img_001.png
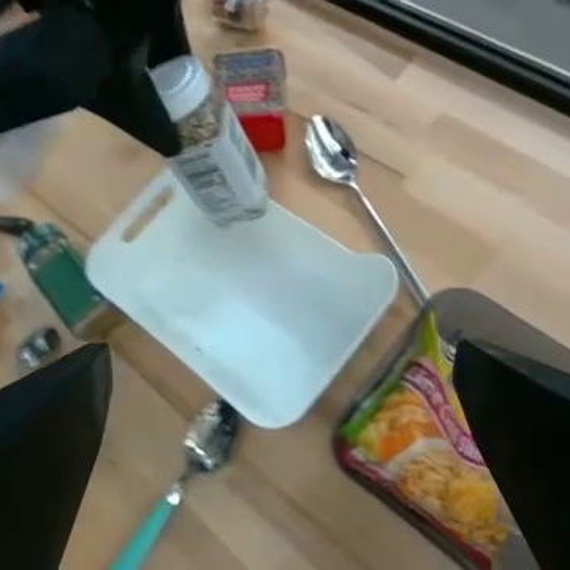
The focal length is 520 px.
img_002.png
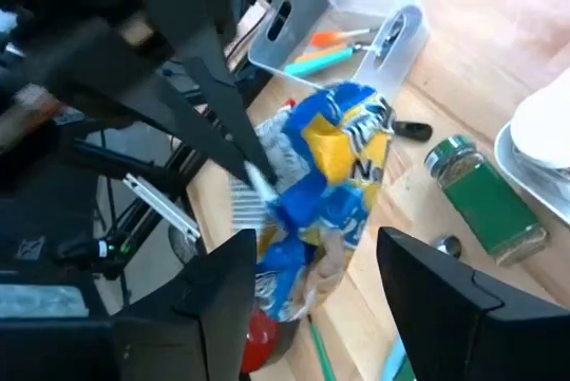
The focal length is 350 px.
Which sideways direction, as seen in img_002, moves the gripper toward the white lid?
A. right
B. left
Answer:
A
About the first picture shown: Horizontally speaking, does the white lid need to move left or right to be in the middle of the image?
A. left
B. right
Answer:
B
